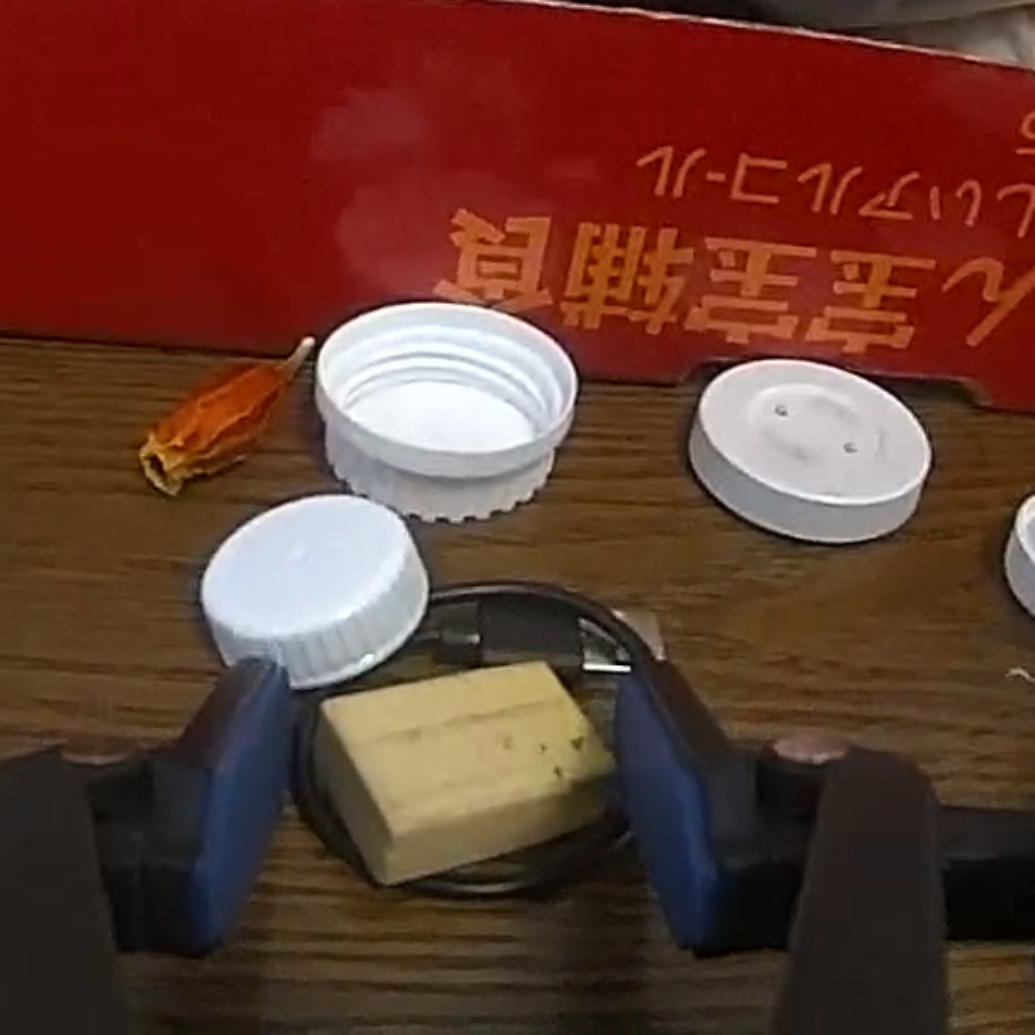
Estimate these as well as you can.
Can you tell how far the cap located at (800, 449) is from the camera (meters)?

around 0.220 meters

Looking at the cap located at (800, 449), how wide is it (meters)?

around 0.040 meters

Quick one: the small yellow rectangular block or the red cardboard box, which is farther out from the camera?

the red cardboard box

